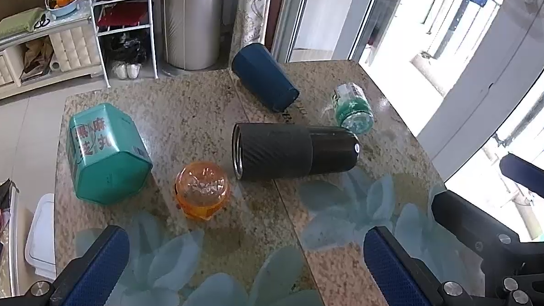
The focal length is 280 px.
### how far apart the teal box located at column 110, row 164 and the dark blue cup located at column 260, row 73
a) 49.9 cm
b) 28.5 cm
b

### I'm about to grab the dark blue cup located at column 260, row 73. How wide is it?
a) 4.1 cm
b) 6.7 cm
b

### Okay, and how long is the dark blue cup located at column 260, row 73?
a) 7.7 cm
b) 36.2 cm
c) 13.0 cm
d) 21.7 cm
c

